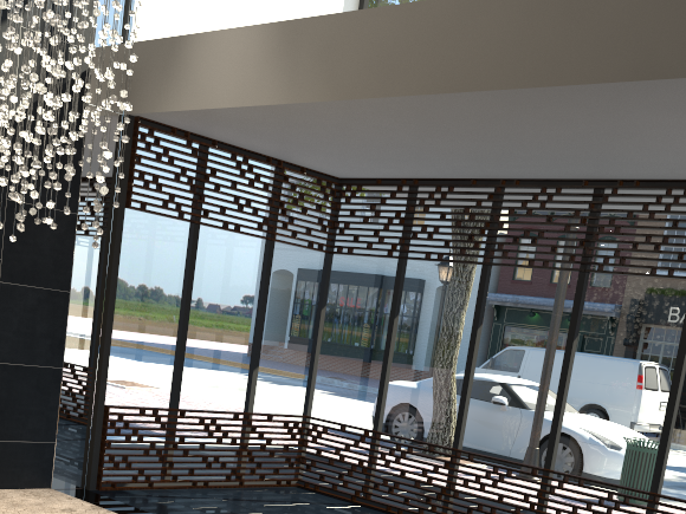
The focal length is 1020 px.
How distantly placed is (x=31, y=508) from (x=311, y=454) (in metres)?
3.13

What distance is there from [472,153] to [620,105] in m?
1.90

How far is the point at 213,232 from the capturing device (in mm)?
8550

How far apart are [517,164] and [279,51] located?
75.5 inches

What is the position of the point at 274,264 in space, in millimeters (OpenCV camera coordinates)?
(-590, 70, 9075)

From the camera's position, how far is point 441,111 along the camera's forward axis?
6.33 m

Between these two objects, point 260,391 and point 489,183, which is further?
point 260,391

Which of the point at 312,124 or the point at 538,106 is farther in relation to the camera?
the point at 312,124

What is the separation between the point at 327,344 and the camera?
937 cm

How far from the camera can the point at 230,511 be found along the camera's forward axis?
7.62 m

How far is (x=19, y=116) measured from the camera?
6.13 m

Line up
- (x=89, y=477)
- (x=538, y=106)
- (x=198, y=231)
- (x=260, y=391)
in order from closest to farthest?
(x=538, y=106)
(x=89, y=477)
(x=198, y=231)
(x=260, y=391)

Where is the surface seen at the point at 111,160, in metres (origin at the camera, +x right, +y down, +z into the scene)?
(-1.70, -0.68, 7.83)

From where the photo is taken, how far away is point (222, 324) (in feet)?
28.4

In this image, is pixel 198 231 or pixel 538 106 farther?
pixel 198 231

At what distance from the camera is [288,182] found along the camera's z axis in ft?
29.5

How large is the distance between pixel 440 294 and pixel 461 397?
35.0 inches

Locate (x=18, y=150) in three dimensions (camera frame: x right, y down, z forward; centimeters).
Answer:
(-172, -55, 567)

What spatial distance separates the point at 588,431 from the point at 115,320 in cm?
366

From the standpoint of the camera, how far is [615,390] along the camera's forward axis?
741cm

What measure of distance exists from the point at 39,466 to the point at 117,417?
28.8 inches

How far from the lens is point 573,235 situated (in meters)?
7.87

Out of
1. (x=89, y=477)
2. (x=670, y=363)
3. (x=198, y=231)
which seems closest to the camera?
(x=670, y=363)
